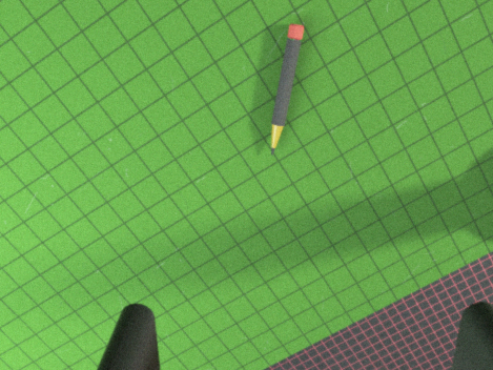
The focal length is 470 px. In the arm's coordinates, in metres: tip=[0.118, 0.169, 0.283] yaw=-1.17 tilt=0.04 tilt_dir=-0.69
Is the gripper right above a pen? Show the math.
Pen: at (286, 81)
Where the gripper would land: (259, 99)
Error right in the picture ≈ 0.019 m
Error up in the picture ≈ 0.015 m
Picture right, in the arm's axes = (cos(yaw), sin(yaw)) = (cos(-1.17), sin(-1.17)) = (0.390, -0.921)
Picture up, in the arm's axes = (-sin(yaw), cos(yaw)) = (0.921, 0.390)
Move = error right × picture right + error up × picture up = 0.019 × (0.390, -0.921) + 0.015 × (0.921, 0.390) = (0.021, -0.012) m
New position = tip + move = (0.118, 0.169) + (0.021, -0.012) = (0.139, 0.157) m
Length of the move = √(0.021² + (-0.012)²) = 0.024 m
Lined up (within 0.02 m)? 0.024 ≥ 0.02, so no
